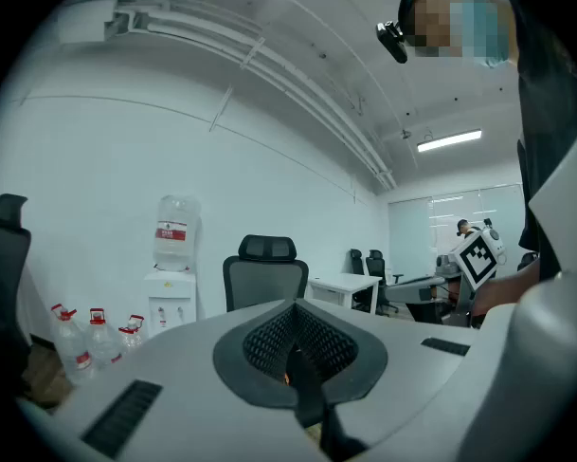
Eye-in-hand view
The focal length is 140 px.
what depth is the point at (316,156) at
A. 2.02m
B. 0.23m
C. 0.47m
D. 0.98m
A. 2.02m
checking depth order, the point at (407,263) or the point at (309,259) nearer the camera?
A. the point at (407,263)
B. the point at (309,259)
B. the point at (309,259)
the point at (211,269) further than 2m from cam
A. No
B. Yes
A. No
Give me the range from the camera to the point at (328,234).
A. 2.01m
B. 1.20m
A. 2.01m
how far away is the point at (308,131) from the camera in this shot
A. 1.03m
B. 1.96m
B. 1.96m
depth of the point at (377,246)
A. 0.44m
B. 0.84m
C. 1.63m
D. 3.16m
D. 3.16m
